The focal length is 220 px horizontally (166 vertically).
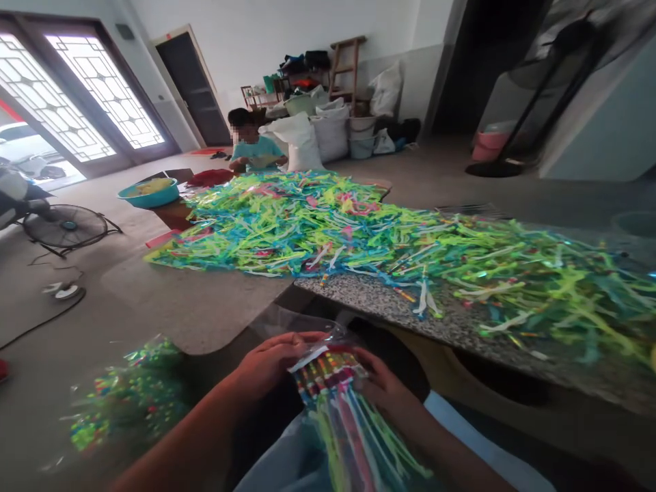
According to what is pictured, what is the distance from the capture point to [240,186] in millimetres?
950

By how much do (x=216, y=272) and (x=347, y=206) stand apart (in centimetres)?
53.7

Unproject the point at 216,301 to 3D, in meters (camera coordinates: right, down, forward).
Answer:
(-0.308, 0.204, 0.559)

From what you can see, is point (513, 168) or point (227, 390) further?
point (513, 168)

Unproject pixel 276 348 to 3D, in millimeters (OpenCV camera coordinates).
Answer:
(-75, 198, 303)

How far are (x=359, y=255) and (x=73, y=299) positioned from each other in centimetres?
192.0

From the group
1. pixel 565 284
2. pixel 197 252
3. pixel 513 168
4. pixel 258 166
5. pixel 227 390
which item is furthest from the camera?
pixel 513 168

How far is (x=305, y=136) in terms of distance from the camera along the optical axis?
2.445 meters

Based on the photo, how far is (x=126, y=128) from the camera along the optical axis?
12.227 ft

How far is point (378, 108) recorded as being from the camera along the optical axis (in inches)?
111.17

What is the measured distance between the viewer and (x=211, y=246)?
0.695 m

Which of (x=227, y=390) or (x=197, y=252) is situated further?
(x=197, y=252)

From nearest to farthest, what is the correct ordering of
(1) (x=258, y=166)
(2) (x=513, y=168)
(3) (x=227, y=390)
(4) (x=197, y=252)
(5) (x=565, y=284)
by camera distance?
(3) (x=227, y=390), (5) (x=565, y=284), (4) (x=197, y=252), (1) (x=258, y=166), (2) (x=513, y=168)

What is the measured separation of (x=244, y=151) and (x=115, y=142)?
433.0cm

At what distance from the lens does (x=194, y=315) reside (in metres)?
0.525

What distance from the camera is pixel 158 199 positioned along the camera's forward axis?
1.045m

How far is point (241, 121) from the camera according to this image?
4.654ft

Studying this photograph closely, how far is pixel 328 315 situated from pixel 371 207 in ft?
1.774

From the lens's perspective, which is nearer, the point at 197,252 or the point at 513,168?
the point at 197,252

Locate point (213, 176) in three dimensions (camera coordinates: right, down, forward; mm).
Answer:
(-751, -602, 1344)

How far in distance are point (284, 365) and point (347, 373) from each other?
4.15 inches

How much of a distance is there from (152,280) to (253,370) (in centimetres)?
60.7

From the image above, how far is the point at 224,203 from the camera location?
946 millimetres
